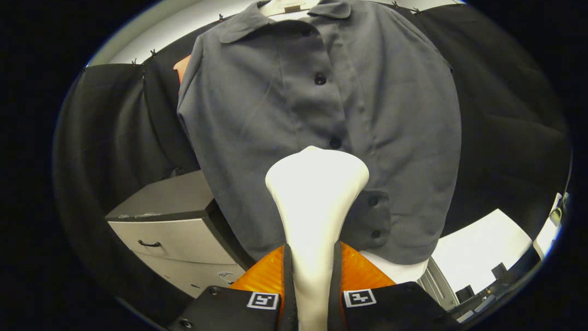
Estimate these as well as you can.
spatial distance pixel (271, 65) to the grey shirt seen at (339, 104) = 12.2 cm
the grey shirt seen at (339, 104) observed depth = 22.5 cm
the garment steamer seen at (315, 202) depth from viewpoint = 14.3 cm
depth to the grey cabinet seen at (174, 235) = 31.1 cm
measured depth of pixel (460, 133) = 18.9 cm
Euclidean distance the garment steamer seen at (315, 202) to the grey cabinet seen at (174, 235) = 38.1 cm
